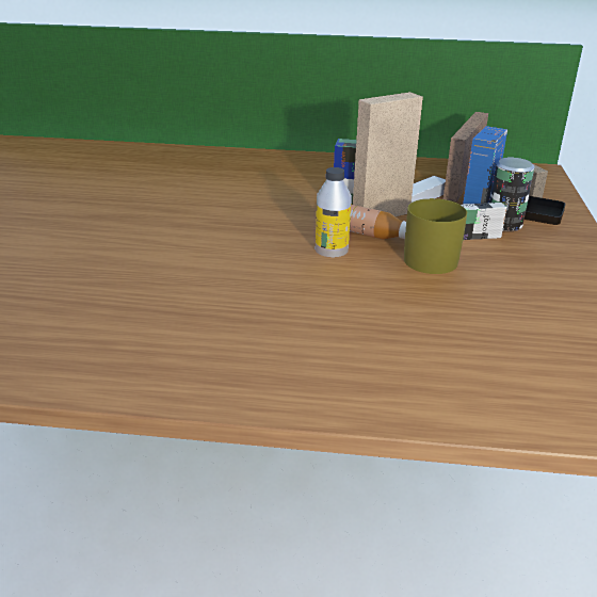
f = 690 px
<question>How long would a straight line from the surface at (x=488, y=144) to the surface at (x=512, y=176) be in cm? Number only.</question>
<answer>7.4</answer>
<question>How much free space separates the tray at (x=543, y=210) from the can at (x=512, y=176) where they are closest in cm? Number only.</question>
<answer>1.3</answer>
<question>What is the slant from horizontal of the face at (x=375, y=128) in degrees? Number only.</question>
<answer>90</answer>
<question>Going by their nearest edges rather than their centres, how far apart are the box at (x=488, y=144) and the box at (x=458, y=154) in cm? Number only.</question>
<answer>2.9</answer>
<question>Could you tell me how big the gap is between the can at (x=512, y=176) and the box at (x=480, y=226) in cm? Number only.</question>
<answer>0.7</answer>
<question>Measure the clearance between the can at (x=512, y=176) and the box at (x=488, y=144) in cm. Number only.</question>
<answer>0.7</answer>
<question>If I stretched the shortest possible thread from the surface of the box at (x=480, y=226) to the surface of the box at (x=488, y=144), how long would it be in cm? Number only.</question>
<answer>5.1</answer>
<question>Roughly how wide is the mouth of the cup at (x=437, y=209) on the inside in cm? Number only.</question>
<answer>9.3</answer>
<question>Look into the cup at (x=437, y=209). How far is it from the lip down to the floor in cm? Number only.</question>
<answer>9.1</answer>
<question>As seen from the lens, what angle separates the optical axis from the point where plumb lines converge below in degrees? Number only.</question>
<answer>59</answer>
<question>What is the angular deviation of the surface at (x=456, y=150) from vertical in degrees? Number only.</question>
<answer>0</answer>
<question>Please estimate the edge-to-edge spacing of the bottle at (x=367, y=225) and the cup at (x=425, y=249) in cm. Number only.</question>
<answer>1.8</answer>
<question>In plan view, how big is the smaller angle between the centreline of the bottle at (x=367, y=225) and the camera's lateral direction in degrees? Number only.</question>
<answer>28</answer>
